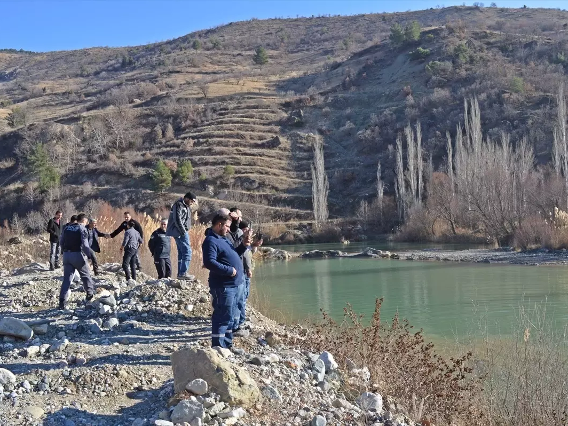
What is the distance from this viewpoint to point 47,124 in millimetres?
69497

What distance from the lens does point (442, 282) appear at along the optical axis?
1935 centimetres

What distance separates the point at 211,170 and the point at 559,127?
34434mm

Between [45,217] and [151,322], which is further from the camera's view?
[45,217]

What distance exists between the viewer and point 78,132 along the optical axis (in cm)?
6935

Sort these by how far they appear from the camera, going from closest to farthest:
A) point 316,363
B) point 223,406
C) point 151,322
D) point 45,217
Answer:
point 223,406 → point 316,363 → point 151,322 → point 45,217

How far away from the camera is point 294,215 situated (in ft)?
176

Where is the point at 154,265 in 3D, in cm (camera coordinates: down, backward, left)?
(135, -1394, 336)

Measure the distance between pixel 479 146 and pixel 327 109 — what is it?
31931 millimetres

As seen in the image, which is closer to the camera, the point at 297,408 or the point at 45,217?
the point at 297,408

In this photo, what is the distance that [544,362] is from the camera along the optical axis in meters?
5.58

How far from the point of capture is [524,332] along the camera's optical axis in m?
6.23

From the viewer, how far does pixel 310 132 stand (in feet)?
222

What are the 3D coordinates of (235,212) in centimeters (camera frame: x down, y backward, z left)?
(-1, -840, 76)

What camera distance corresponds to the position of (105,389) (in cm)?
505

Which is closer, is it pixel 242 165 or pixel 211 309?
pixel 211 309

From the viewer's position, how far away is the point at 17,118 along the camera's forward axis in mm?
75080

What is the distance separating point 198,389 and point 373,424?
160 centimetres

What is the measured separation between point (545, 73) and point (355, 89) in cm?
2460

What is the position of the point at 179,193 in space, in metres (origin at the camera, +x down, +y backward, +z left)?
(-2.02, -55.66, 10.85)

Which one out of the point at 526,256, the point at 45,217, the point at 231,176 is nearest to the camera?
the point at 526,256

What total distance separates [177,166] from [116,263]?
45595 millimetres

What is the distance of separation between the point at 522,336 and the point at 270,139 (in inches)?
2344
